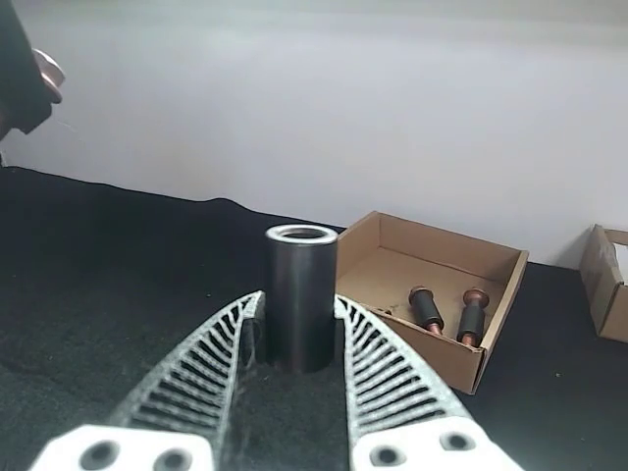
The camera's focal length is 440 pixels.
Q: Depth-wise, how much farther is the surface at column 220, row 274 than the surface at column 421, row 449?
A: 59.1 cm
B: 34.8 cm
A: B
Q: Measured from the camera, is the surface at column 585, row 35 farther than the surface at column 378, row 424?
A: No
B: Yes
A: B
Q: From the camera's viewpoint, is the surface at column 227, row 348 closer in than the surface at column 79, row 365?
A: Yes
B: No
A: A
Q: please estimate depth for the surface at column 546, row 336
A: 35.2 cm
B: 9.3 cm
C: 18.1 cm
A: A
Q: What's the straight distance from the surface at column 79, row 365 over to the surface at column 227, row 348?
A: 12.3 cm
B: 26.7 cm
A: B
